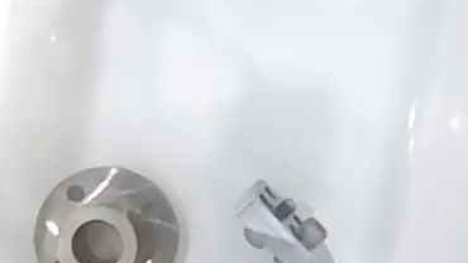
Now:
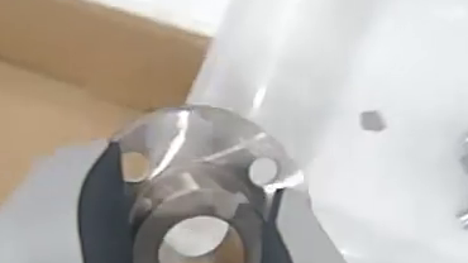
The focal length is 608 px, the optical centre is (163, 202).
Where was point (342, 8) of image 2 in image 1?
[57, 52]
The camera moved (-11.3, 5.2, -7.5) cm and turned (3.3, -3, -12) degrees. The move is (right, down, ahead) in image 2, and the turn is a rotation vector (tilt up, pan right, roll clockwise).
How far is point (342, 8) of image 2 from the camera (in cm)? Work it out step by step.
Same point in image 1: (57, 52)
Lens distortion: small
With the camera's turn undone = (57, 52) rotated by (-3.3, 3, 12) degrees = (120, 74)
Parallax in x = 120 - 342 = -222 px
Pixels from centre = 120 - 163 = -43 px
Depth = (focal length · move right - pixels from centre · move ahead) / parallax = (608 · (-11.3) - (-43) · (-7.5)) / (-222) = (-6870.4 - 322.5) / (-222) = -7192.9 / (-222) = 32.4 cm
